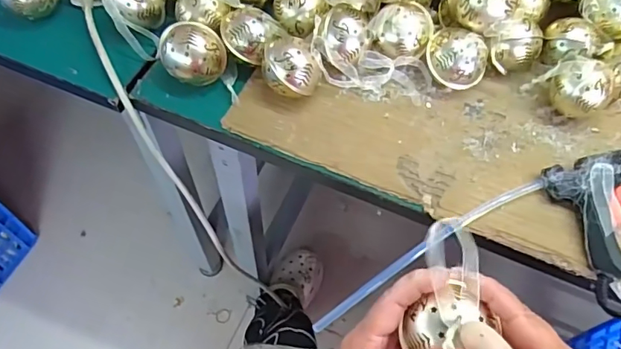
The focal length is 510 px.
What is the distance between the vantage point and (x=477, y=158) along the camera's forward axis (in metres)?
0.474

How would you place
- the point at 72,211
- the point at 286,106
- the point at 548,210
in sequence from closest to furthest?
the point at 548,210 → the point at 286,106 → the point at 72,211

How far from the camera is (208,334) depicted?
1.137 m

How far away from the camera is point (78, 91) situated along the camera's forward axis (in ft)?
1.698

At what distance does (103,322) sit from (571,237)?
1040mm

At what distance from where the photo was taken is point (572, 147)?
48.6 cm

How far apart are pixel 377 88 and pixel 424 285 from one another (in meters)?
0.249

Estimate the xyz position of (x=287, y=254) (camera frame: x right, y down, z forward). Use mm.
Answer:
(-51, 180, 1142)

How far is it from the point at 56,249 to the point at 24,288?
0.106 m

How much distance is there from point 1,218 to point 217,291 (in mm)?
488

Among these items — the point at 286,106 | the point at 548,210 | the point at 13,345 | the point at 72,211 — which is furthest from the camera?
the point at 72,211

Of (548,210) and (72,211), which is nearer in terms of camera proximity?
(548,210)

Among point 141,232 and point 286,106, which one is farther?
point 141,232

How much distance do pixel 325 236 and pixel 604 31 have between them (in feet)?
2.736

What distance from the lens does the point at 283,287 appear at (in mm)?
1092

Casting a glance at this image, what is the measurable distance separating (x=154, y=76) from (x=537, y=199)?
0.386 m

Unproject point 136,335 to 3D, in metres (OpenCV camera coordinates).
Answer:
(-0.392, 0.363, 1.150)

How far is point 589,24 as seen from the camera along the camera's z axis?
50.4 cm

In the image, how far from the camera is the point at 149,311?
1.169m

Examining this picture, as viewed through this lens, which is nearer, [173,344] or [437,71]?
[437,71]

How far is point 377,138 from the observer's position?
47.9 centimetres

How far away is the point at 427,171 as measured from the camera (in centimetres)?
46.4

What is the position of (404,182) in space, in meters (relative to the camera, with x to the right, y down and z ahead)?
(0.086, 0.007, 0.458)
